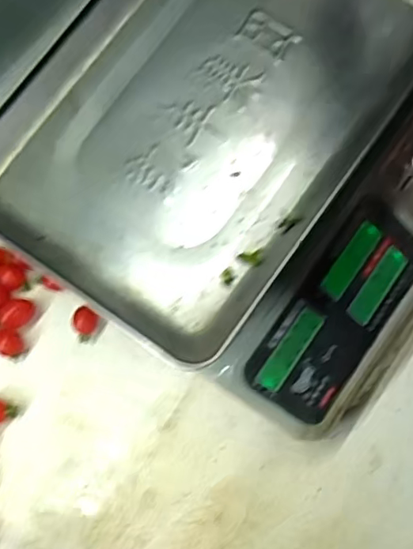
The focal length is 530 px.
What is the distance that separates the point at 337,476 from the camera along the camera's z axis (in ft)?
1.40

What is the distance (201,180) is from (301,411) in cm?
18.8

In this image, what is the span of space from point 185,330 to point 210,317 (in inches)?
0.71

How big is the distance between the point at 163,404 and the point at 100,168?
0.20m

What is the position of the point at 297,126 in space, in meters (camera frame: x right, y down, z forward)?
(0.066, -0.105, 0.388)

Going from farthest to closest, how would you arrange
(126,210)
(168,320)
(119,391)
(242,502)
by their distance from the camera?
1. (119,391)
2. (242,502)
3. (126,210)
4. (168,320)

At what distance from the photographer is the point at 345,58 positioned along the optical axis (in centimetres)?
39.4

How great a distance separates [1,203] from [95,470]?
9.21 inches

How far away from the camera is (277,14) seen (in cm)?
41.1

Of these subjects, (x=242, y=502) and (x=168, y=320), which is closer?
(x=168, y=320)

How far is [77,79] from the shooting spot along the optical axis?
0.43 m

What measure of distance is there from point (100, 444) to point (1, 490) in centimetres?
9.5

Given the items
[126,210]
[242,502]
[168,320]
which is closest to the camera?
[168,320]

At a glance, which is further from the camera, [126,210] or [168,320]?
[126,210]

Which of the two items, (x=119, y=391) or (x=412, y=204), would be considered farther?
(x=119, y=391)

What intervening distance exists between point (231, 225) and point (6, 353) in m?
0.26

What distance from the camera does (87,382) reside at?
0.49m

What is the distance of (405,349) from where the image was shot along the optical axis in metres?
0.43

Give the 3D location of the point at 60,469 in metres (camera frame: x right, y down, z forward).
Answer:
(-0.126, 0.172, 0.477)

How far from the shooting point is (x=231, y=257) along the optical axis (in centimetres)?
36.7

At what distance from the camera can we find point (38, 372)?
50.5 centimetres

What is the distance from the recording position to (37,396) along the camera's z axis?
0.50 m

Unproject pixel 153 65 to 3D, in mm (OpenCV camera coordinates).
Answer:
(-36, -153, 421)
